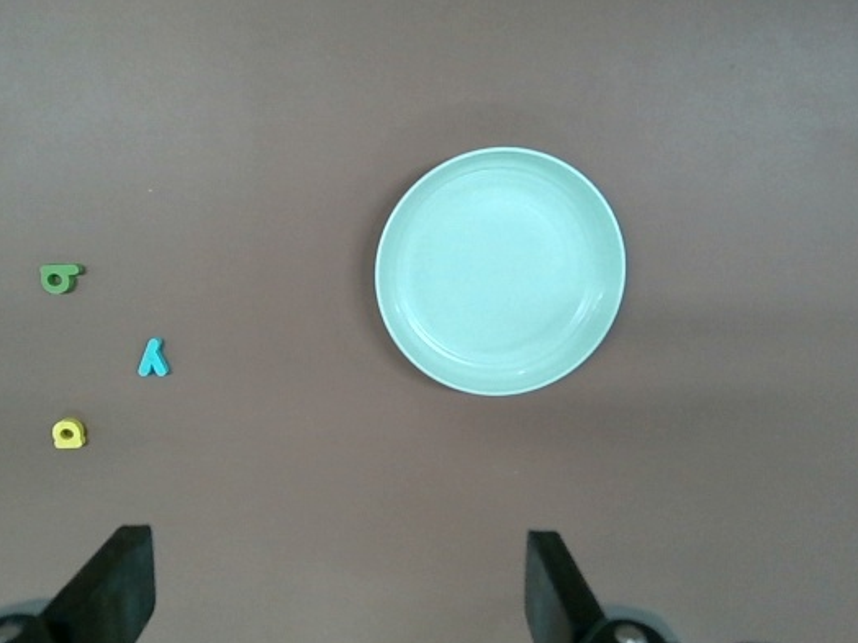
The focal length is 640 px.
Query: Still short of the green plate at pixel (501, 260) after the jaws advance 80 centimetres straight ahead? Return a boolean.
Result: false
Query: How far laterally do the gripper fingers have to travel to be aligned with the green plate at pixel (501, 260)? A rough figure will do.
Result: Around 4 inches to the right.
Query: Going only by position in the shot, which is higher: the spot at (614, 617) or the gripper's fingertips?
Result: The gripper's fingertips are higher in the shot.
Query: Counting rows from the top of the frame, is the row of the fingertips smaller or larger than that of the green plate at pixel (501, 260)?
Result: The row number is larger for the fingertips.
